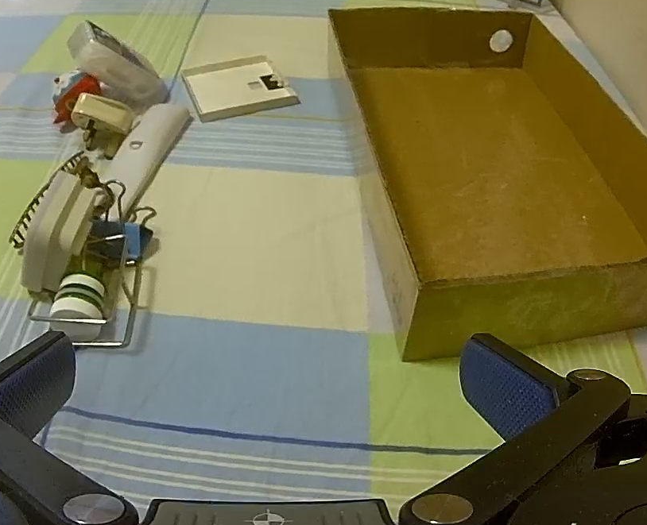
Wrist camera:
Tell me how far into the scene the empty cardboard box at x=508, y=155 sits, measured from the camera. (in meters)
about 0.465m
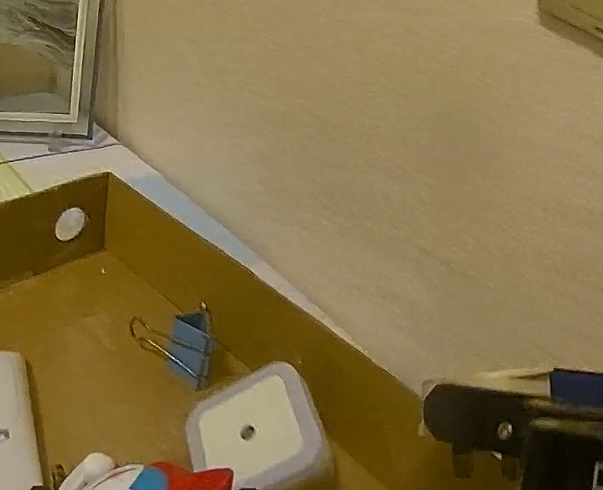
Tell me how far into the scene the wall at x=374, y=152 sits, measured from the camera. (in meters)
about 0.392m
